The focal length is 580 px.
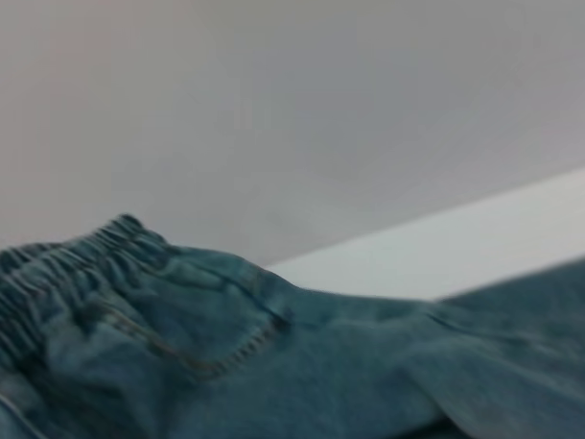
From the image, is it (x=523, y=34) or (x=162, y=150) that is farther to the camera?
(x=162, y=150)

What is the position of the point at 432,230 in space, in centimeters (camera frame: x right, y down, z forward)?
(10.0, 0.7, 41.1)

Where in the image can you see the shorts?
(277, 373)

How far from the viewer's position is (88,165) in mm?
501

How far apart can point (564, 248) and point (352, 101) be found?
0.510 ft

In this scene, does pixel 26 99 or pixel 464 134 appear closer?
pixel 464 134

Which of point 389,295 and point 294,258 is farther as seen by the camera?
point 294,258

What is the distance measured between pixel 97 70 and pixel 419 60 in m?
0.229

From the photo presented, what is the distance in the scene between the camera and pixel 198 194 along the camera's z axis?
485 mm

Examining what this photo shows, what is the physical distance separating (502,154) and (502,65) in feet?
0.205

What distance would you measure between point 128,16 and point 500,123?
0.246 meters

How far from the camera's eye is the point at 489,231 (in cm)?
37.1

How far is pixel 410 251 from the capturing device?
0.409 m

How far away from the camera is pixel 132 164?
1.585 ft

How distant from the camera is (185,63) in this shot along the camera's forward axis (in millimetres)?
395

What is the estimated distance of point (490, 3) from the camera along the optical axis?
12.15 inches

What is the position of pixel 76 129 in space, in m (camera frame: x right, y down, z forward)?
(-0.174, -0.073, 0.474)

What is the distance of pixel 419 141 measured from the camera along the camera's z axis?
38.3cm
